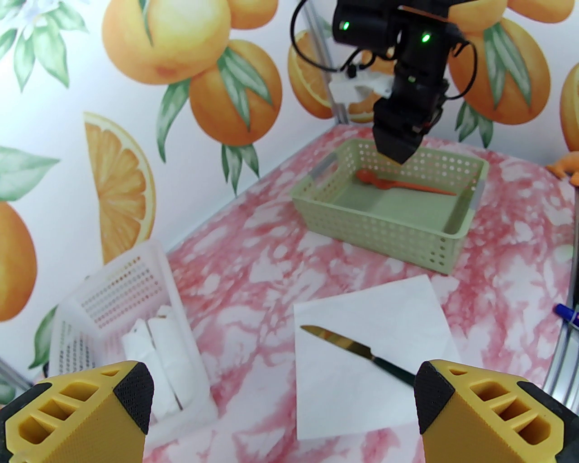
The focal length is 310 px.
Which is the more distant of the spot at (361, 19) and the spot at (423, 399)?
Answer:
The spot at (361, 19)
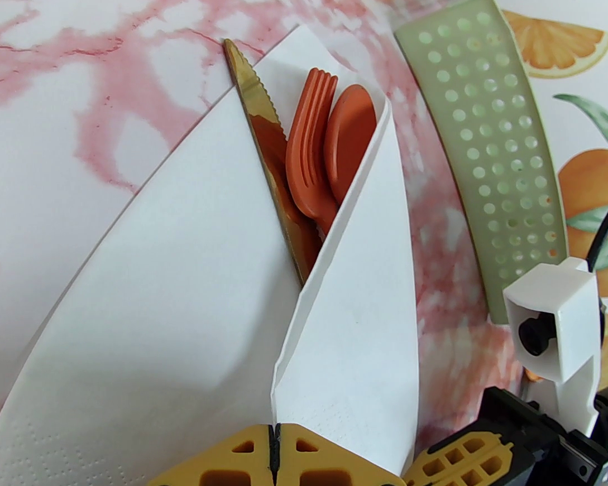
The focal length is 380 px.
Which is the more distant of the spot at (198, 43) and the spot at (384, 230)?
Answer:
The spot at (384, 230)
